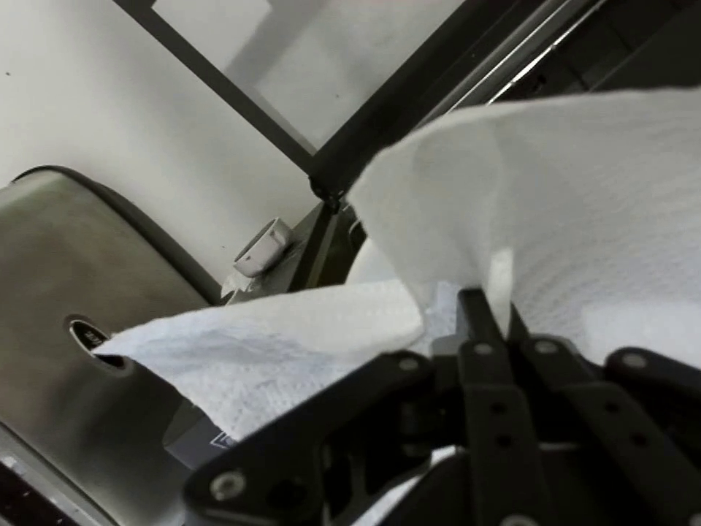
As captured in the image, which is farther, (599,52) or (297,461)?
(599,52)

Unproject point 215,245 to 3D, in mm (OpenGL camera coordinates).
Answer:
(-103, 13, -422)

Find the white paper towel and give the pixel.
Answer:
[675,196]

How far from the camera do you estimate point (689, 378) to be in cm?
10.9

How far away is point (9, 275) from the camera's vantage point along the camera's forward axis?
31.8cm

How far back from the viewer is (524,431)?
0.293 feet

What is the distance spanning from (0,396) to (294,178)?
0.212 m

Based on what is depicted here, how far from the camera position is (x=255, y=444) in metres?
0.095

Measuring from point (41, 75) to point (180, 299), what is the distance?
186 millimetres

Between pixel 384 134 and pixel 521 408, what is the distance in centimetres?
26.2

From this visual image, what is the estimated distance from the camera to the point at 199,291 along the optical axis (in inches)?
16.50

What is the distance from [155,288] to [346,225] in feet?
0.501

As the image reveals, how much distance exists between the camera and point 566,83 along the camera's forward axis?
0.252 meters

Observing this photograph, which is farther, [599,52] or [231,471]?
[599,52]

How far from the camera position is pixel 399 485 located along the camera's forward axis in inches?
4.55

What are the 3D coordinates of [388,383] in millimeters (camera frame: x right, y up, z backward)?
(8, -25, -111)

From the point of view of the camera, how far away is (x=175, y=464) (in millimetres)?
333

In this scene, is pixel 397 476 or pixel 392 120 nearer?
pixel 397 476
